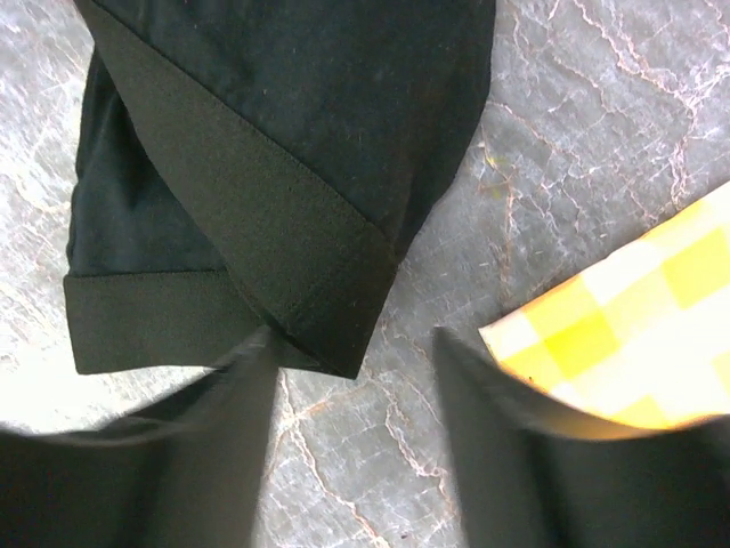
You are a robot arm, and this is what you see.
camera range to the point at (181,438): 6.7 centimetres
range to the point at (23,348): 18.1 centimetres
distance from camera to the point at (434,222): 17.1 centimetres
